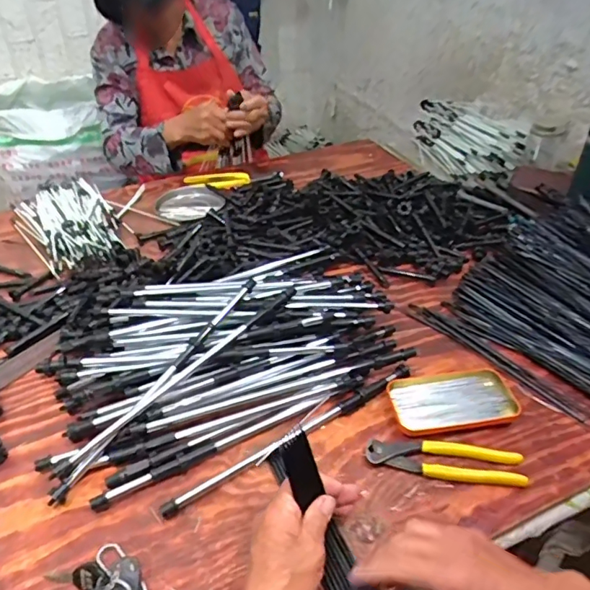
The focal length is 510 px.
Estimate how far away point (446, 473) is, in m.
0.549
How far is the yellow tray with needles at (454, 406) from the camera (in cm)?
62.2
